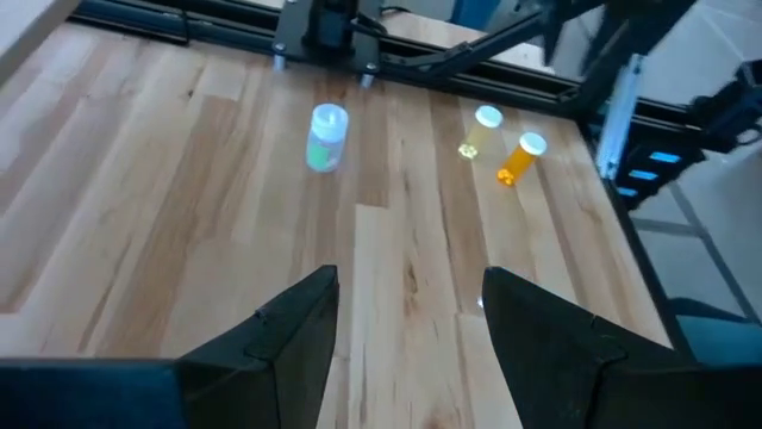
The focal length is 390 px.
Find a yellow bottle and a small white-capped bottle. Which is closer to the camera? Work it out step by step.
Yellow bottle: at (532, 144), depth ≈ 40.6 cm
Small white-capped bottle: at (329, 125), depth ≈ 33.6 cm
Comparison: 33.6 < 40.6
Closer to the camera: small white-capped bottle
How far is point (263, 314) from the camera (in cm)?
7.4
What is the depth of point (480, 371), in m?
0.30
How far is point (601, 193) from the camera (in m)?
0.47
